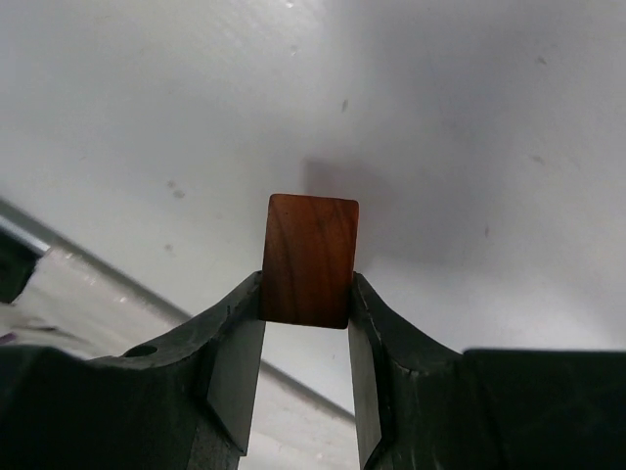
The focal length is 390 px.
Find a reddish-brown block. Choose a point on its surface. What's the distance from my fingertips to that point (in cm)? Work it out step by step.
Where the fingertips would meet: at (306, 280), depth ≈ 14.9 cm
Reddish-brown block: at (311, 230), depth ≈ 12.7 cm
Ahead = object depth - fingertip depth = 12.7 - 14.9 = -2.2 cm
Right of the fingertips ≈ 0.2 cm
Down from the fingertips ≈ -1.9 cm
Total distance = sqrt(ahead^2 + right^2 + down^2) = sqrt((-2.2)^2 + 0.2^2 + (-1.9)^2) = 2.9 cm
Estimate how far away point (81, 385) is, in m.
0.041
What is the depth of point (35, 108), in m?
0.149
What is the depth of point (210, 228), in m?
0.175
